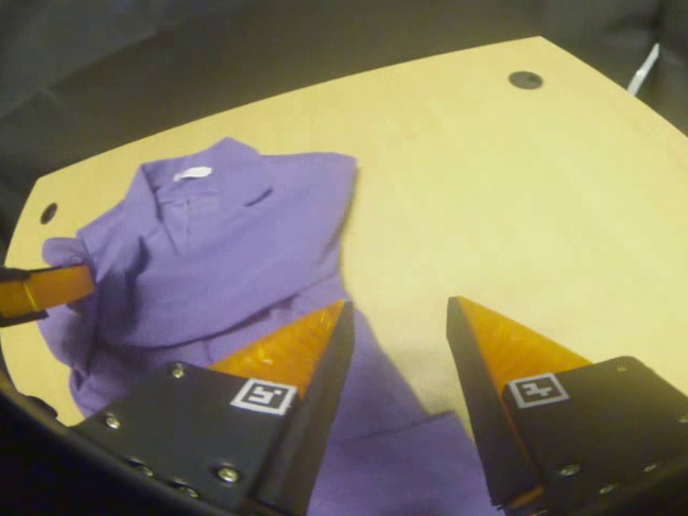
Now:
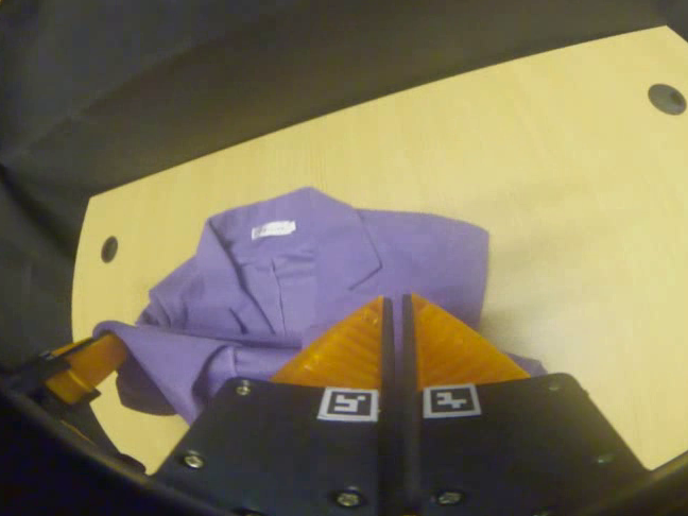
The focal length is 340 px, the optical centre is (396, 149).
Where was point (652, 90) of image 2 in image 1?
[513, 75]
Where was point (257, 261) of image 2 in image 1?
[175, 200]
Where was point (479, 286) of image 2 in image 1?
[346, 199]
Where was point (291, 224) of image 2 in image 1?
[208, 169]
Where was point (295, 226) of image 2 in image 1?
[211, 171]
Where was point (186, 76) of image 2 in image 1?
[147, 60]
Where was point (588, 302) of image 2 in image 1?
[447, 211]
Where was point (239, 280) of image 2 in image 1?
[157, 213]
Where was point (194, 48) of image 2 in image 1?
[158, 36]
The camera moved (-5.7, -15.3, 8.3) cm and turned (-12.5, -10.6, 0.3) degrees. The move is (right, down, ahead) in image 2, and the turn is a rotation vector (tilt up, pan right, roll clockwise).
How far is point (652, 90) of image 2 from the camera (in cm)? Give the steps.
Same point in image 1: (513, 75)
Lens distortion: too large to triangulate
Estimated depth ~ 35.5 cm
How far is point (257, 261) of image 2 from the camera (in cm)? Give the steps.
Same point in image 1: (175, 200)
Lens distortion: too large to triangulate
Estimated depth ~ 34.1 cm
